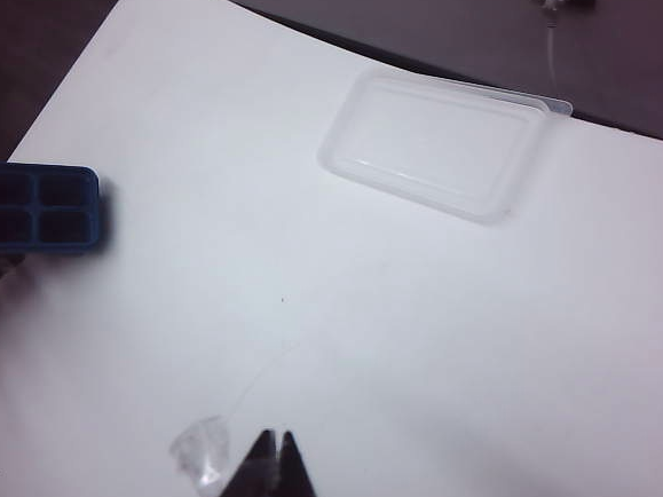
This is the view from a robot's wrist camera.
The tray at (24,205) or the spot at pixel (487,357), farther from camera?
the tray at (24,205)
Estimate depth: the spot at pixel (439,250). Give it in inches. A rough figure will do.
about 10 inches
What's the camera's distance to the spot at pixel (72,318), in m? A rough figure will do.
about 0.36 metres
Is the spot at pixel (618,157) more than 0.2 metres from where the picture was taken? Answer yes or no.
yes
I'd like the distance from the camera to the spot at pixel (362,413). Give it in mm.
about 252 millimetres
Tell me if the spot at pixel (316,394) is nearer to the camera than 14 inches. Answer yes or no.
yes
